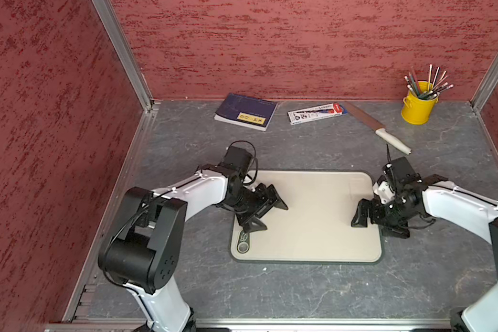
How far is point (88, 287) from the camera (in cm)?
85.2
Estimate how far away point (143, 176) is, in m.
1.05
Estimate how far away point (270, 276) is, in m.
0.85
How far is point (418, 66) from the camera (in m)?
1.16
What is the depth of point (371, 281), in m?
0.85
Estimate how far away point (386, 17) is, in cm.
101.2
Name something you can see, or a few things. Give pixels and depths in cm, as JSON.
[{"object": "dark blue notebook", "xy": [254, 113], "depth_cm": 118.3}, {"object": "yellow pen cup", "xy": [415, 109], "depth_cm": 113.3}, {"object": "white toothpaste box", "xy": [299, 116], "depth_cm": 117.3}, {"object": "pens in cup", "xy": [434, 87], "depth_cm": 111.2}]
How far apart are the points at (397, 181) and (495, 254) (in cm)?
28.0
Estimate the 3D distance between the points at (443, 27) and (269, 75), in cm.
56.7
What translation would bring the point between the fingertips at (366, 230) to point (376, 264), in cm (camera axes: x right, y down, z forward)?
1.5, 7.7, -4.0
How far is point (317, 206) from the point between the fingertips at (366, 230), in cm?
14.7
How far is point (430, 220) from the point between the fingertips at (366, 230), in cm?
19.4
